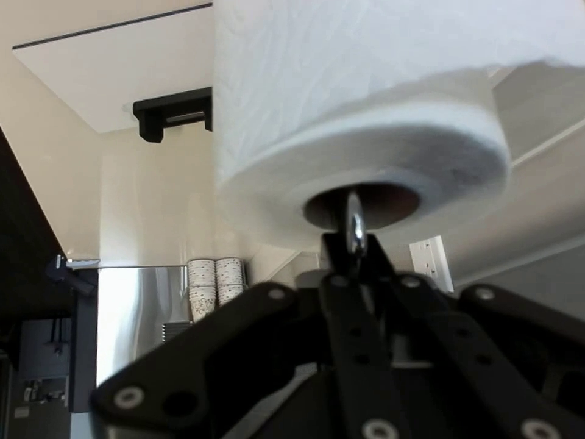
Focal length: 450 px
Question: Estimate the true distance between the point at [436, 175] and the post near [355, 222].
Answer: Roughly 29 mm

Question: depth from camera for the post near [355, 222]
Answer: Roughly 150 mm

Question: Say whether the point at [7, 201] sits closer to the lens than the point at [557, 292] does. Yes or no?
Answer: No

Question: I'd like to know the distance between the point at [557, 292] and the point at [407, 383].
Answer: Roughly 444 mm

Question: If I drew a straight line from the point at [205, 410] to the point at [7, 201], how long would it be?
Answer: Roughly 3243 mm

Question: Along the viewing direction, how far away is the point at [2, 228]?
Answer: Roughly 3155 mm

Question: How far does the point at [205, 410] lie from the point of view of this shot?
Answer: Roughly 85 mm

